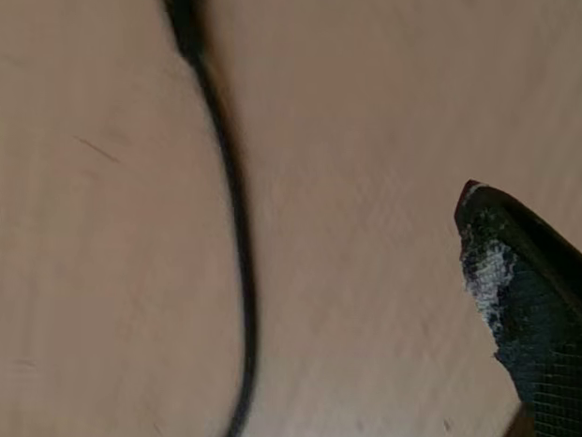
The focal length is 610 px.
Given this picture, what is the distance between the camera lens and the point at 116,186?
23.8 cm

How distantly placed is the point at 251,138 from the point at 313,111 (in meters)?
0.024

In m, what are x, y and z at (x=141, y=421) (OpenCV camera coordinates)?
(-0.067, 0.091, 0.267)

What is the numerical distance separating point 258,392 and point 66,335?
0.293 feet

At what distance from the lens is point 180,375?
0.843 ft

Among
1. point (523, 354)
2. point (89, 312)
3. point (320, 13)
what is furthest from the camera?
point (89, 312)

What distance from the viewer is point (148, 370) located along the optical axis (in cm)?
25.9

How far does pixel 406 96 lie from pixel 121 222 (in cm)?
11.7

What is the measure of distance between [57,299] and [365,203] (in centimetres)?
13.9

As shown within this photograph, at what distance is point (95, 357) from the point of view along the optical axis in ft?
0.861

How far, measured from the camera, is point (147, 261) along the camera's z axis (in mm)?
245

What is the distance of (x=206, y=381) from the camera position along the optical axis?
25.5 cm

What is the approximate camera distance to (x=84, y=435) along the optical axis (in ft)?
0.904

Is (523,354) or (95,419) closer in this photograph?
(523,354)

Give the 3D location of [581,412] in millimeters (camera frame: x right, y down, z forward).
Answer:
(37, 25, 87)

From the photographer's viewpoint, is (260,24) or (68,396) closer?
(260,24)

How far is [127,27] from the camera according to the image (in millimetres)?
220
